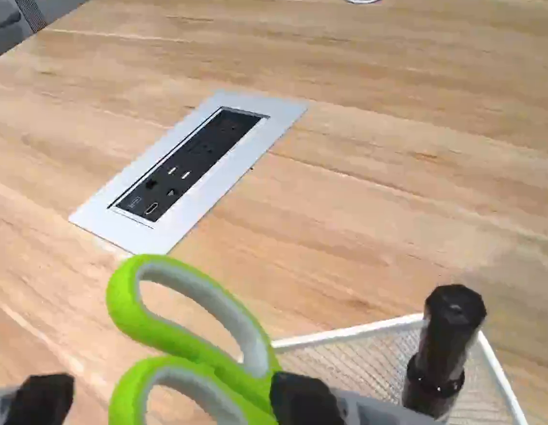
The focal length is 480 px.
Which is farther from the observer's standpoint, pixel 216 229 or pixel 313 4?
pixel 313 4

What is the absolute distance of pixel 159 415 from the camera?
0.277 metres

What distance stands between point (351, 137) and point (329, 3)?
1.135 ft

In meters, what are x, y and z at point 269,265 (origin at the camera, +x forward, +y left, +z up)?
(0.360, 0.000, -0.039)

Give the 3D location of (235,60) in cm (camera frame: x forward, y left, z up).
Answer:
(62.1, 4.4, 19.8)

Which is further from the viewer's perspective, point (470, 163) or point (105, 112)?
point (105, 112)

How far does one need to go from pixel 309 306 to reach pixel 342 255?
5.3 centimetres

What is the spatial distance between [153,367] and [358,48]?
0.554 metres

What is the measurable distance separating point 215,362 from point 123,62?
2.037ft

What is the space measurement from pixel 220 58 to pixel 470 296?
0.563m

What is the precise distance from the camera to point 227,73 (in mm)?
597

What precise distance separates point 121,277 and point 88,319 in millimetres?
227

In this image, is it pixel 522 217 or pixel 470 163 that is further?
pixel 470 163

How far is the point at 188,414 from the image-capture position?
27.6 centimetres

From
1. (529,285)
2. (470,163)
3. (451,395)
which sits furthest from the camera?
(470,163)

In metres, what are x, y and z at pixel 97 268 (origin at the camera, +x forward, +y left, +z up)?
(0.373, 0.143, -0.044)

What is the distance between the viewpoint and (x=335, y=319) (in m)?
0.321

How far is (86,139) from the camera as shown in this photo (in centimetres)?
52.4

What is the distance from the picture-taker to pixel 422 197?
40.0 centimetres

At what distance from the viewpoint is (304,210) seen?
0.401 m

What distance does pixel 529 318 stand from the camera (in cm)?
31.0

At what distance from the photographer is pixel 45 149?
0.523 m

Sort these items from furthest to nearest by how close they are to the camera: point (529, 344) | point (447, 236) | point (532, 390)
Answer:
point (447, 236) → point (529, 344) → point (532, 390)
